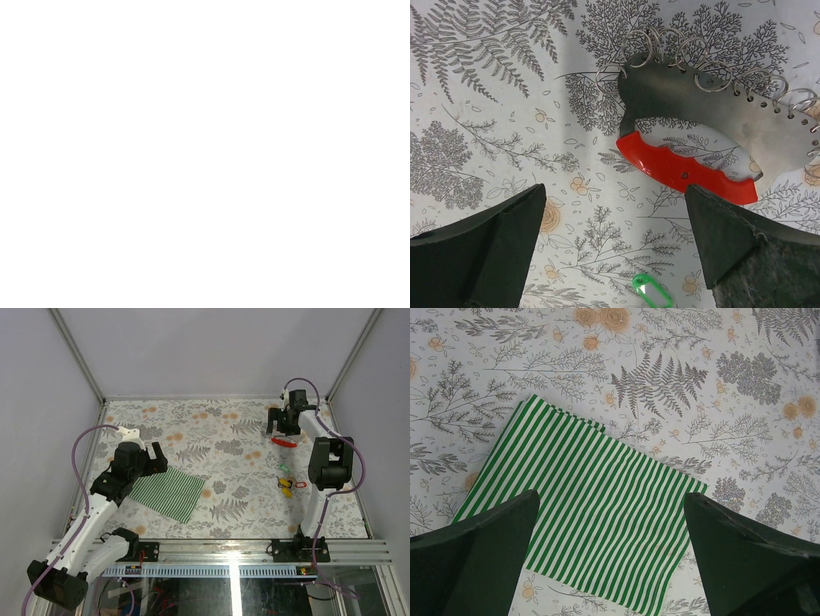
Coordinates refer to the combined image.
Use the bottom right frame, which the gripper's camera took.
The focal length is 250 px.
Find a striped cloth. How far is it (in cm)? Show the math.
Location: (602, 520)
Endpoints: (489, 455), (679, 560)
Span in the image = √((679 - 489)² + (560 - 455)²) = 217 px
True span ≈ 27.5 cm
Depth = focal length · true span / span in the image = 250 · 27.5 / 217 = 31.7 cm
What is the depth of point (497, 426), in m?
0.30
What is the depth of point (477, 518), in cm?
9.7
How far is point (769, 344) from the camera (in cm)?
42.4
